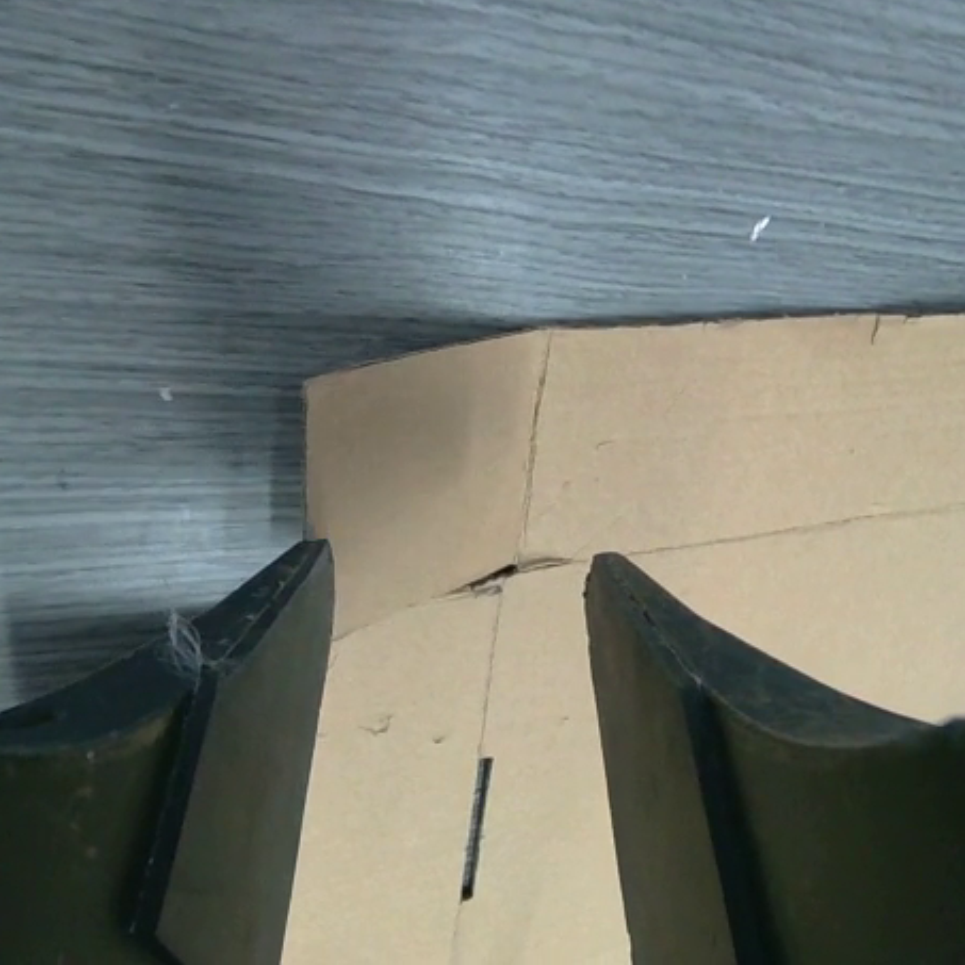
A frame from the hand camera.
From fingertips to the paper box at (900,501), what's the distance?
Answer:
~6.5 in
